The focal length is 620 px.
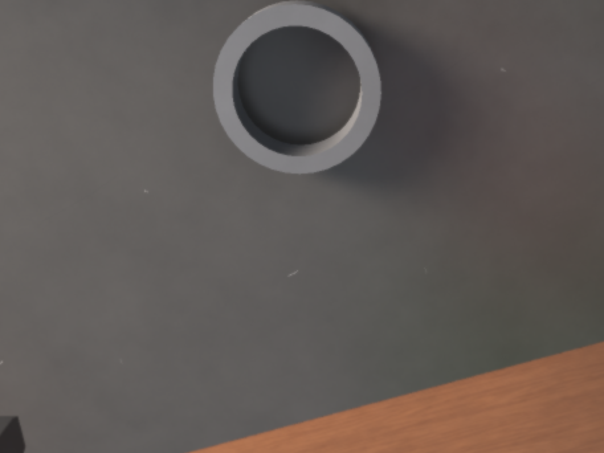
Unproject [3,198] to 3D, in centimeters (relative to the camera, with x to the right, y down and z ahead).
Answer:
(-20.1, -1.9, 43.2)

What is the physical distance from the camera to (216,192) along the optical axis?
1.387ft

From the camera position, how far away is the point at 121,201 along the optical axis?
429 mm

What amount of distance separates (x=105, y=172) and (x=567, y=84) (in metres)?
0.301

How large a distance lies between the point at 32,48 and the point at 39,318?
19.7cm

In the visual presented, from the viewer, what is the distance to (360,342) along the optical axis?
1.532 ft

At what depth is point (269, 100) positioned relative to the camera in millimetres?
395

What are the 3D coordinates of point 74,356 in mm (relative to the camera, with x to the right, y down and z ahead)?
(-174, 100, 485)

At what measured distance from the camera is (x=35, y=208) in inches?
17.10

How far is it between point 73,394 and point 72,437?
0.047 m

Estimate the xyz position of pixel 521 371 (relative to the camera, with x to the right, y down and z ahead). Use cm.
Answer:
(47.2, 31.2, 131.2)

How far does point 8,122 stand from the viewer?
1.346 feet

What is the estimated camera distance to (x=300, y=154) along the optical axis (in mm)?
388

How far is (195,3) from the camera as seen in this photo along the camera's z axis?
374mm

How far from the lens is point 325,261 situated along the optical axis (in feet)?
1.444
